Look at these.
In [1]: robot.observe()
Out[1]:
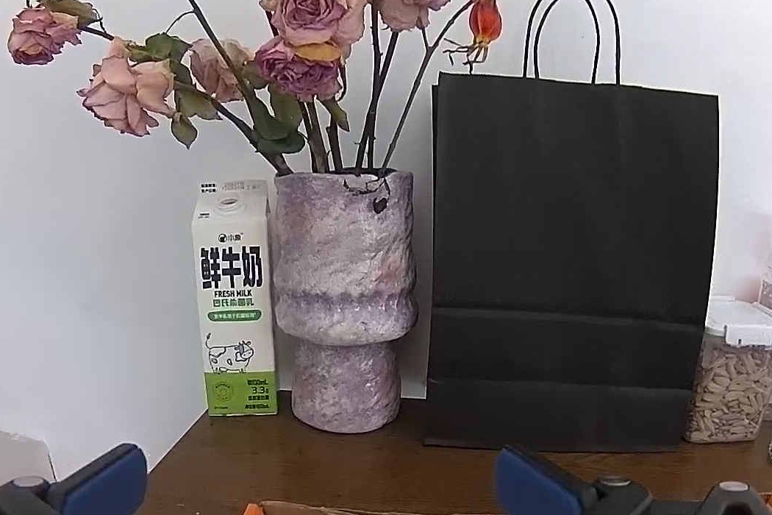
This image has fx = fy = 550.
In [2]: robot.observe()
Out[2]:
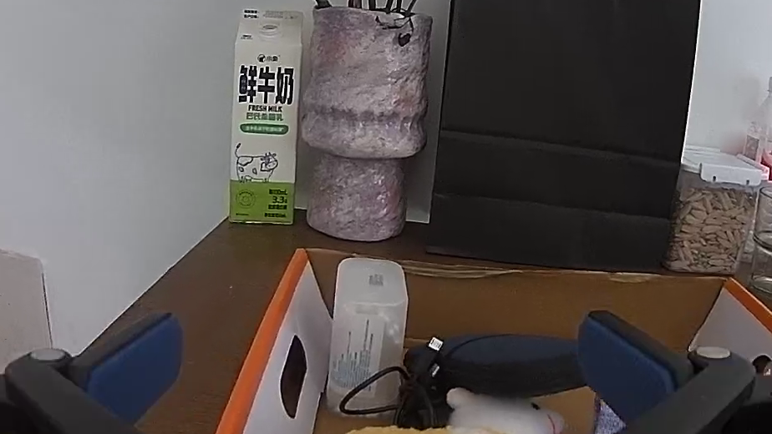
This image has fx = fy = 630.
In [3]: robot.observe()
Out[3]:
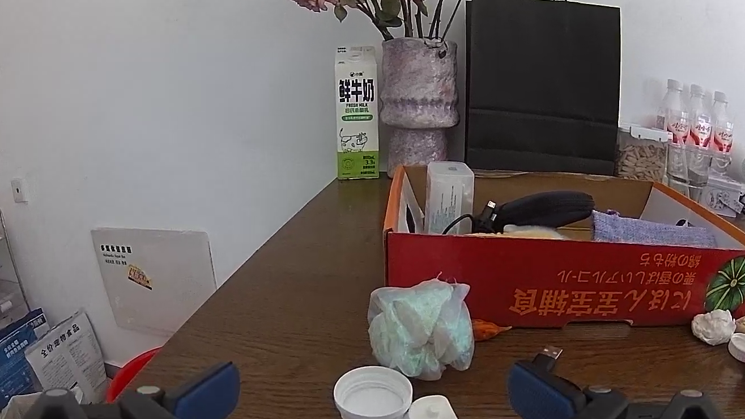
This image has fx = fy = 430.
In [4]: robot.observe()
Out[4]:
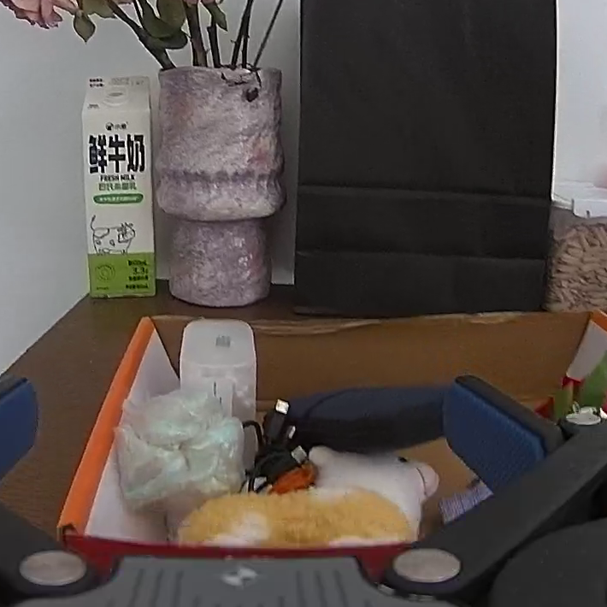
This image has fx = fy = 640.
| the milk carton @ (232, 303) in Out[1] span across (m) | 0.072 |
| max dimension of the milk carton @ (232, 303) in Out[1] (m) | 0.236 |
